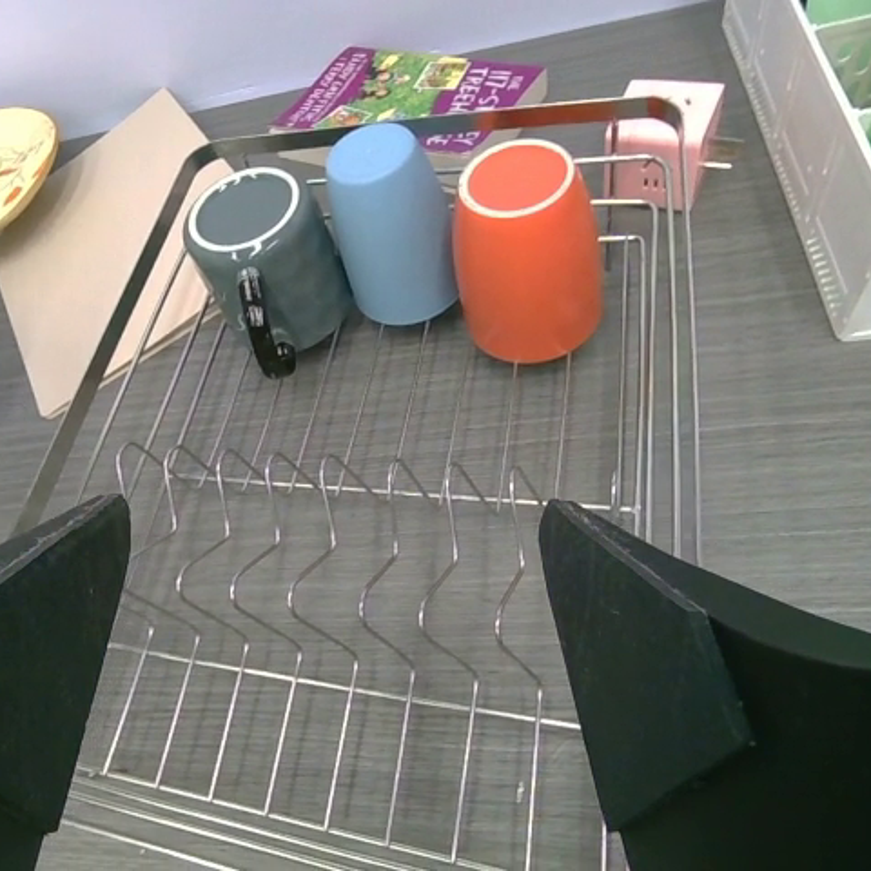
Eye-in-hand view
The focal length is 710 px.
Prompt: Starting your eye at the grey mug seen at (265, 247) in the image and moving it to the orange cup seen at (530, 247), does your gaze move left or right?
Response: right

Prompt: Would a rule saying the gripper must be to the left of the orange cup seen at (530, 247), in the camera's view, be satisfied?
Response: yes

Prompt: When laying out callouts, which side of the grey mug seen at (265, 247), right or left, is nearer the gripper?
Response: right

